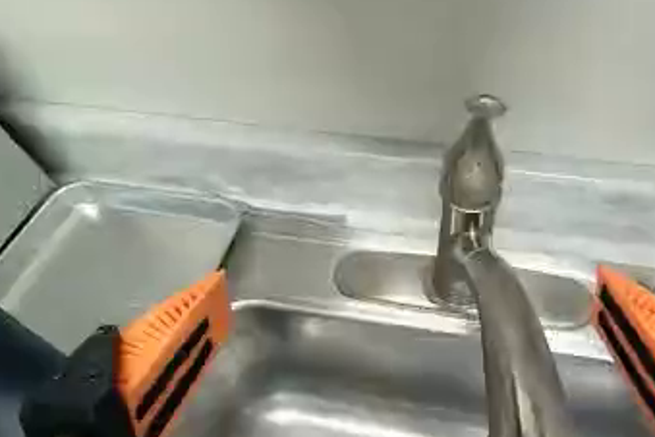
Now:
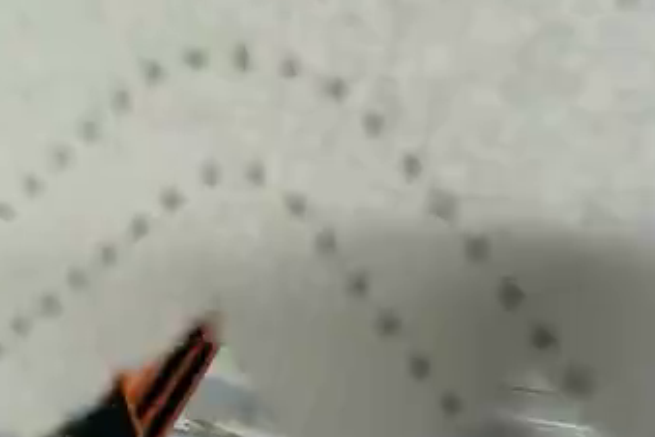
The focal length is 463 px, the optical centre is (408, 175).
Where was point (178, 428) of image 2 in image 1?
[192, 194]
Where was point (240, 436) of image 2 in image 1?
[243, 201]
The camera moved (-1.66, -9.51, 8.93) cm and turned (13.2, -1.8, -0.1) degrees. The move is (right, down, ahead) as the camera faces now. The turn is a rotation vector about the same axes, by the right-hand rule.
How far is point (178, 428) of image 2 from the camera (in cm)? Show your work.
Match in image 1: (192, 194)
Lens distortion: small
With the camera's turn undone = (192, 194) rotated by (-13.2, 1.8, 0.1) degrees = (202, 302)
Parallax in y = 302 − 428 = -126 px
Pixels from centre = 302 − 175 = 127 px
Depth = (focal length × move down − pixels from centre × move ahead) / parallax = (463 × (-9.51) − 127 × 8.93) / (-126) = (-4403.13 − 1134.11) / (-126) = -5537.24 / (-126) = 43.9 cm
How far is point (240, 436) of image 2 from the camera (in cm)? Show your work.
Match in image 1: (243, 201)
Lens distortion: small
With the camera's turn undone = (243, 201) rotated by (-13.2, 1.8, 0.1) degrees = (253, 310)
Parallax in y = 310 − 436 = -126 px
Pixels from centre = 310 − 175 = 135 px
Depth = (focal length × move down − pixels from centre × move ahead) / parallax = (463 × (-9.51) − 135 × 8.93) / (-126) = (-4403.13 − 1205.55) / (-126) = -5608.68 / (-126) = 44.5 cm
